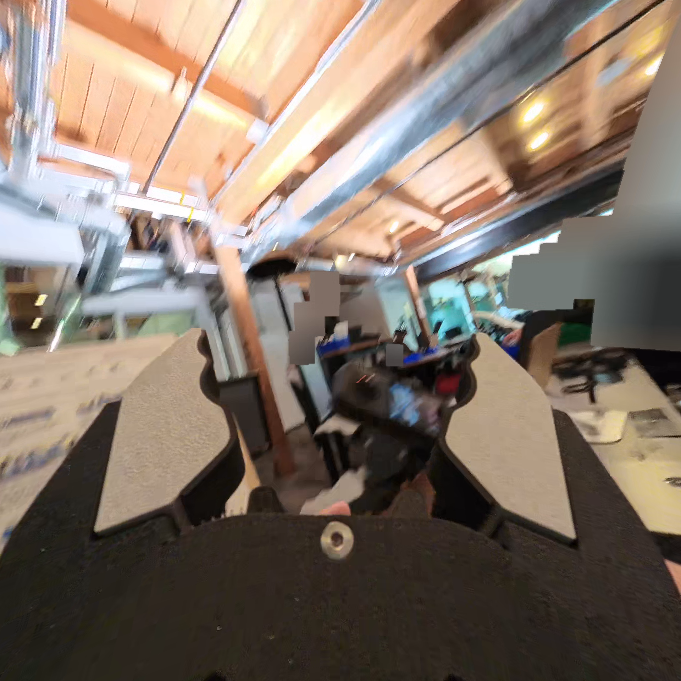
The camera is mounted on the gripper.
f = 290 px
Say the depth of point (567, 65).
243 cm.
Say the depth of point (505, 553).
5 cm.
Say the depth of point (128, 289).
325 cm.
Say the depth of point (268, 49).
219 cm.
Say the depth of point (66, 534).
5 cm.
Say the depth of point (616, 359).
126 cm.
